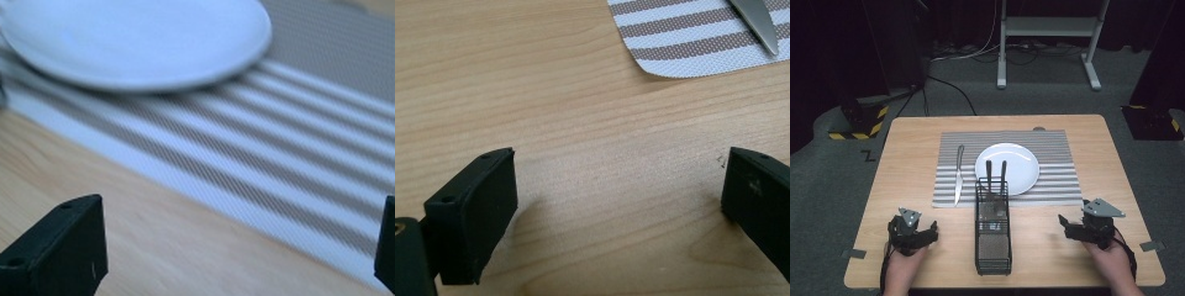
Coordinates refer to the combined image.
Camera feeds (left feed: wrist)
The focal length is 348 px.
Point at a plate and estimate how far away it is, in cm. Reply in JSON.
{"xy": [138, 29], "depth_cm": 28.9}
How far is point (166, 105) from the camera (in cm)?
24.0
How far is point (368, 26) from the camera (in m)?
0.335
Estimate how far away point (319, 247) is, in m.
0.181
